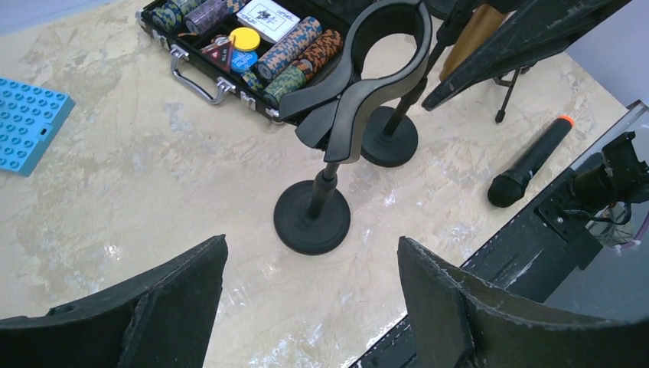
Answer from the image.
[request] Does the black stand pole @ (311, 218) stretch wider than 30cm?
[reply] No
